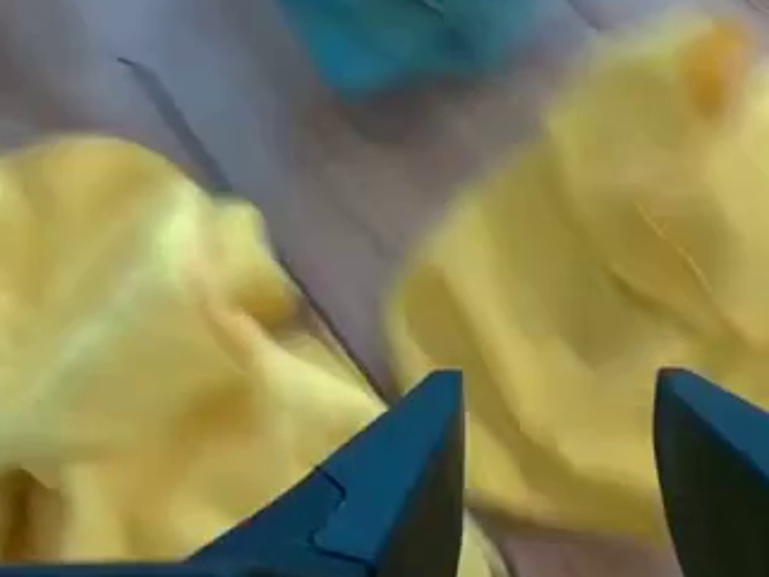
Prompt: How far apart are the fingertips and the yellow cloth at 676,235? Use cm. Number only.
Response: 18.9

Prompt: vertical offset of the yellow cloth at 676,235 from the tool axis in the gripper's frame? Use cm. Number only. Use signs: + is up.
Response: -3.3

